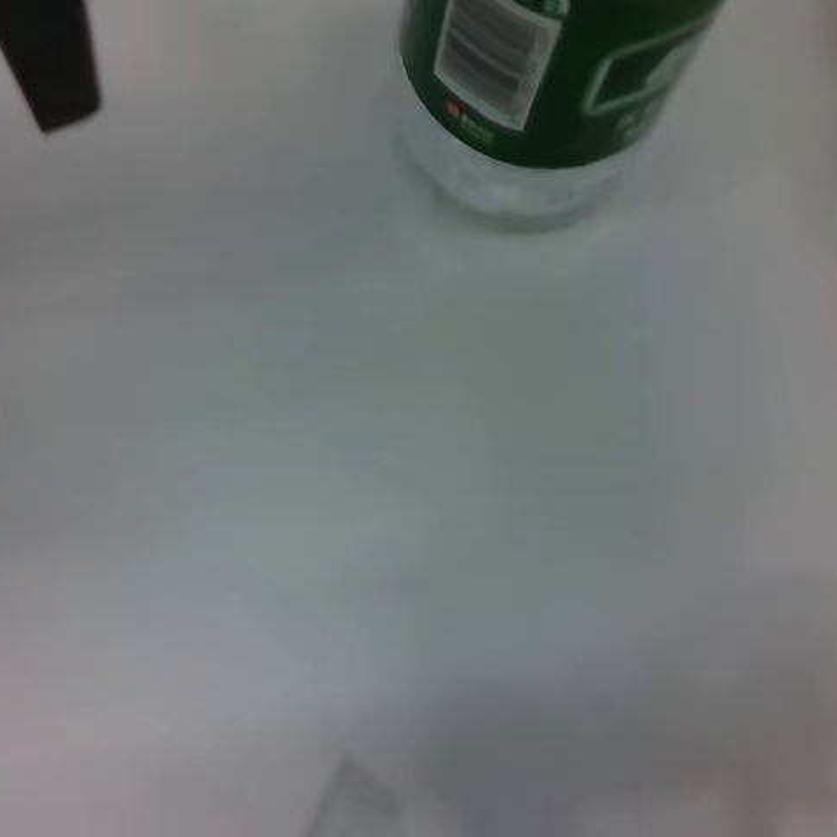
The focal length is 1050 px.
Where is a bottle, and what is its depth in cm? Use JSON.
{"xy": [530, 96], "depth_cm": 19.4}
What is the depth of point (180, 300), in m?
0.22
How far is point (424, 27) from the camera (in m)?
0.20
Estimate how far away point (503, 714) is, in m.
0.21
